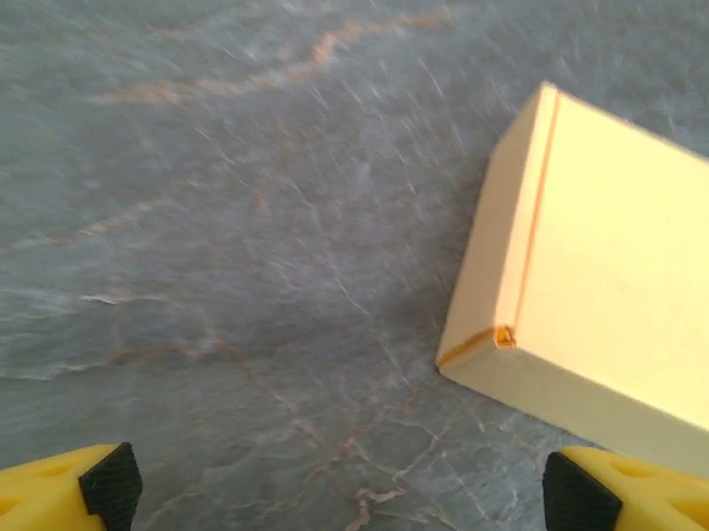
(1) Tell me the horizontal and vertical moves to align the end effector with the paper box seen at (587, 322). Measure in cm. Leave out the unit. Use signs: + is left and down.
Solution: (-6.8, -0.8)
(2) How far ahead along the tool axis is the paper box from the TCP, in cm? Leave out the unit.
Solution: 4.6
